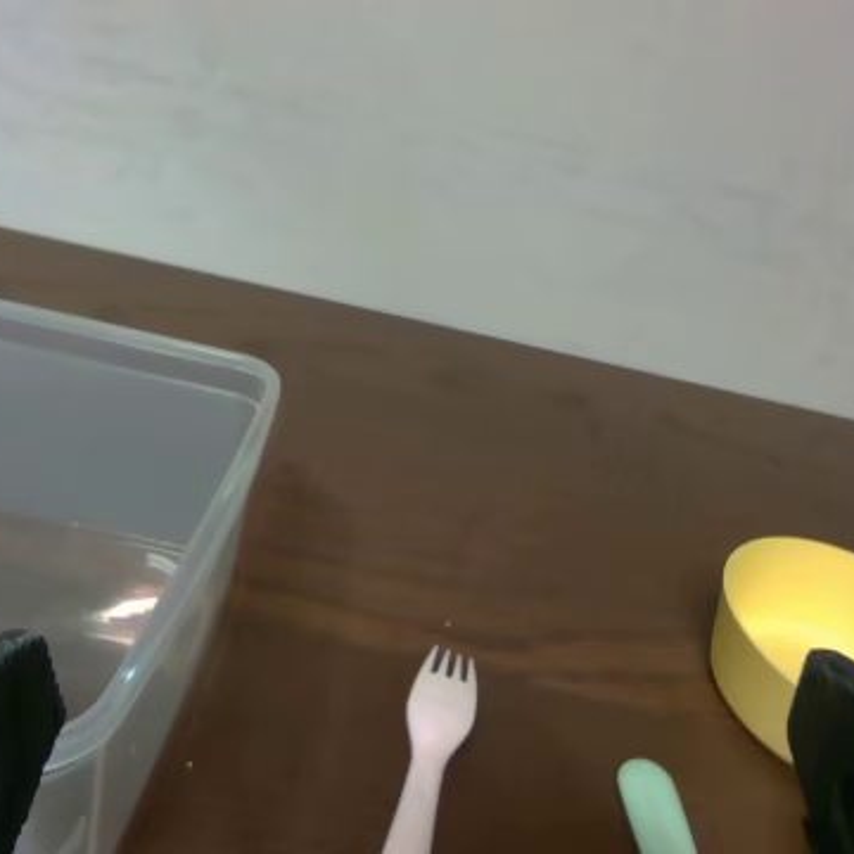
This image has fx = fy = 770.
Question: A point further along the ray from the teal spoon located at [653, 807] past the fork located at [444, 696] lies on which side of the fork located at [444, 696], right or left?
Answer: left

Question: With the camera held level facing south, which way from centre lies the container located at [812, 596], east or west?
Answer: west

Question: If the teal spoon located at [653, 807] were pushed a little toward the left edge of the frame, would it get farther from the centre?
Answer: no

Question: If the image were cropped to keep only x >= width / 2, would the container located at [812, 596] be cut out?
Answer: no

